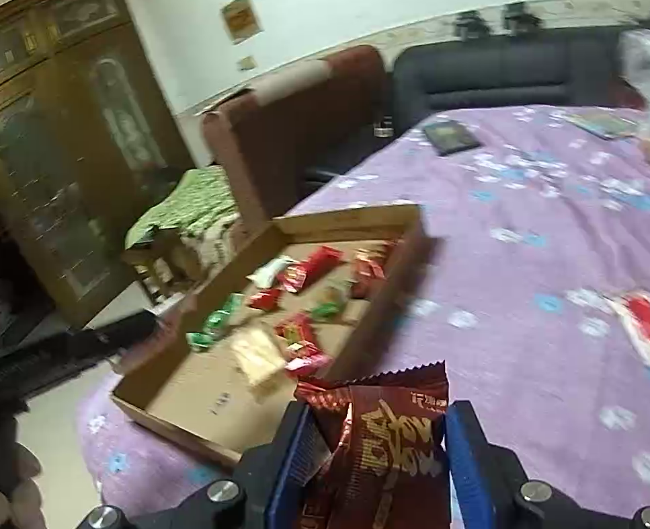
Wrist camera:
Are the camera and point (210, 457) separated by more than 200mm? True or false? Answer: true
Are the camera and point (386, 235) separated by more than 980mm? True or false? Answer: false
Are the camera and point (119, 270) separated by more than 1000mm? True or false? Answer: true
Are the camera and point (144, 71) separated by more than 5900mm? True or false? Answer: false
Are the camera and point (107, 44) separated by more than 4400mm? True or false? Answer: false
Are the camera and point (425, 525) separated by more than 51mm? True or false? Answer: true
